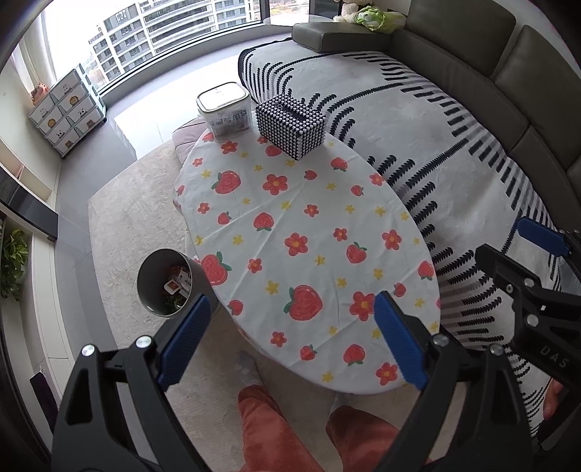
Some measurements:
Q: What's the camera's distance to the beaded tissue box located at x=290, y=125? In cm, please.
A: 52.5 centimeters.
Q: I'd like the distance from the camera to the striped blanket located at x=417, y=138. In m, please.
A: 0.614 meters.
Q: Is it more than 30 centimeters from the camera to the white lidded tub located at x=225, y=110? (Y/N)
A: Y.
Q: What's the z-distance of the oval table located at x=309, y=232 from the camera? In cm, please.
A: 53.3 centimeters.
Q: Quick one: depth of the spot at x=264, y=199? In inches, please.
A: 22.3 inches.
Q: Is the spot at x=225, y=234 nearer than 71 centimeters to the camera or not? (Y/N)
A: Y.
